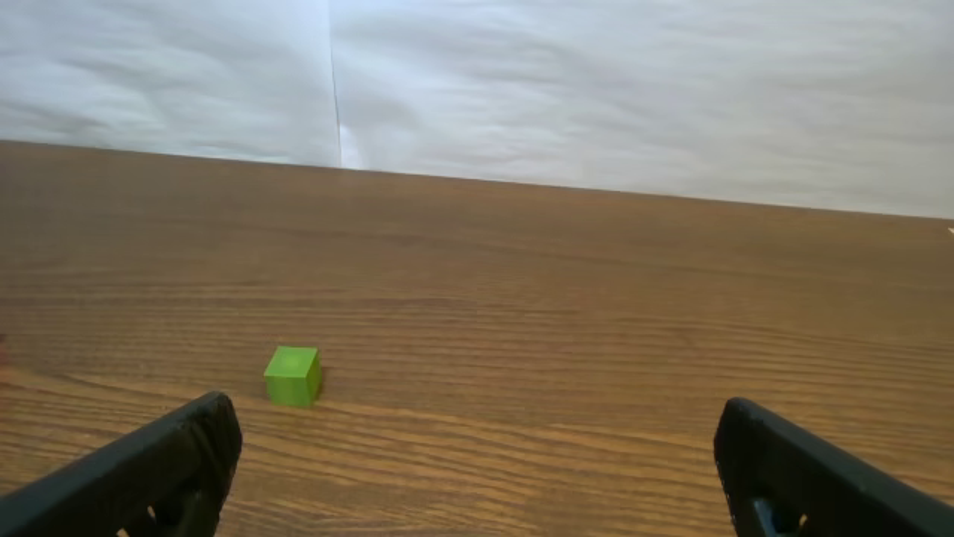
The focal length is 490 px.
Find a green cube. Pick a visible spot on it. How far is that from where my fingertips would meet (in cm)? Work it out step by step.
Where the fingertips would meet: at (476, 423), depth ≈ 9.9 cm
Green cube: at (292, 375), depth ≈ 30.4 cm
Forward = object depth - fingertip depth = 30.4 - 9.9 = 20.5 cm
Right of the fingertips ≈ -11.4 cm
Down from the fingertips ≈ 3.3 cm
Total distance = sqrt(forward^2 + right^2 + down^2) = sqrt(20.5^2 + (-11.4)^2 + 3.3^2) = 23.7 cm
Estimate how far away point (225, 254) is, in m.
0.461
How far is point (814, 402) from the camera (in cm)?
34.2
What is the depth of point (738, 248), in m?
0.523
